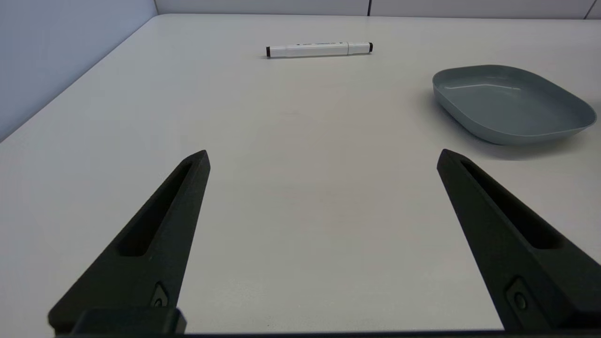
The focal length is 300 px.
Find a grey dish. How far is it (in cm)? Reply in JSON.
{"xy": [512, 103], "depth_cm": 33.2}
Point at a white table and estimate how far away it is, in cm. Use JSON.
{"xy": [300, 211], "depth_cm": 22.4}
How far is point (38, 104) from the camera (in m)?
0.332
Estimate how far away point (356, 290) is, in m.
0.180
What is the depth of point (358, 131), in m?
0.300
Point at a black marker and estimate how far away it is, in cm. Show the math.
Location: (319, 49)
Endpoints: (266, 52), (372, 47)
Apparent span = sqrt((372 - 266)^2 + (52 - 47)^2) = 106 px
Physical span: about 15.2 cm
Depth = focal length * physical span / apparent span = 300 * 15.2 / 106 = 43.0 cm
